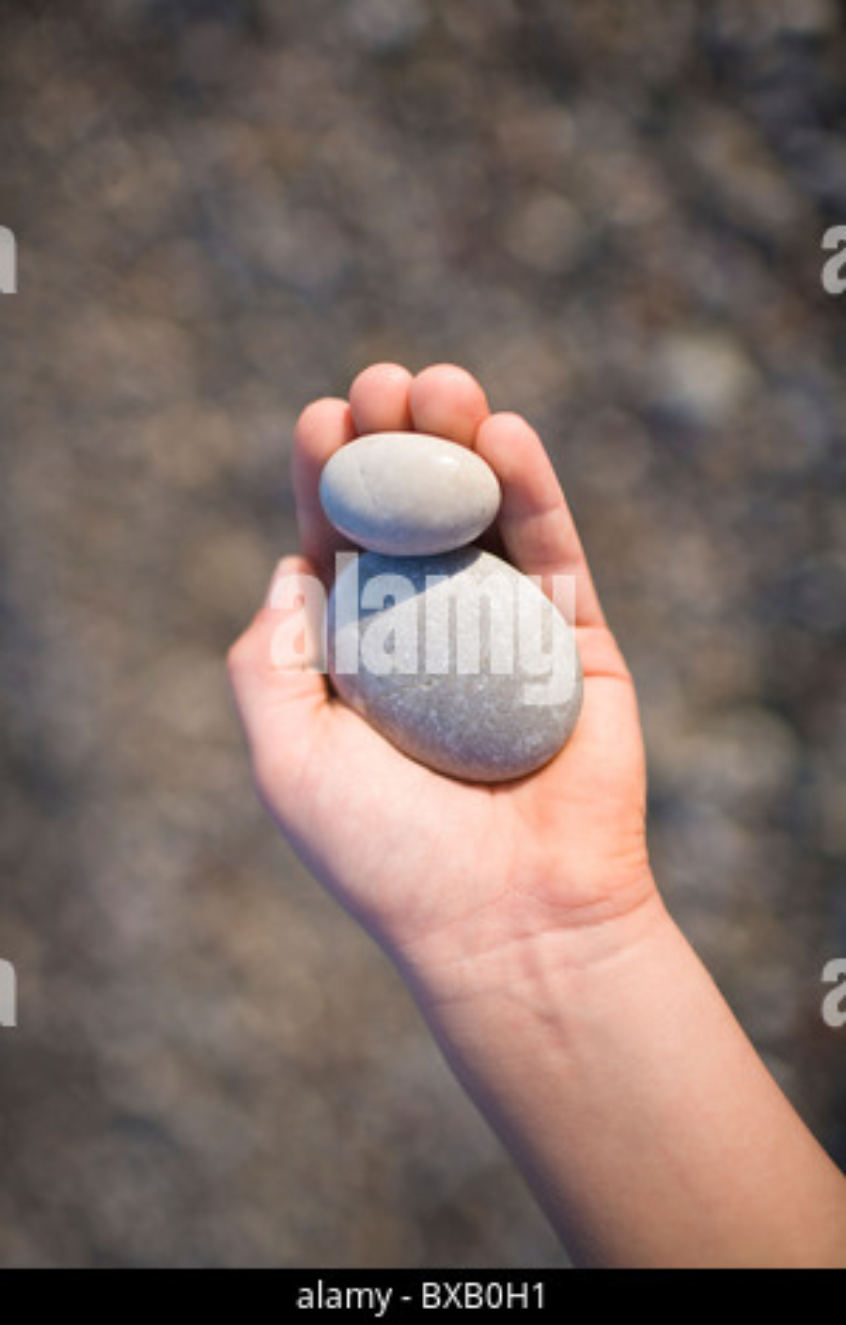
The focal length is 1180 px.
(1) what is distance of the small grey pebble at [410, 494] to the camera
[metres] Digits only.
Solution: 0.242
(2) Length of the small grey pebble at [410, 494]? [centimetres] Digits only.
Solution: 3.7
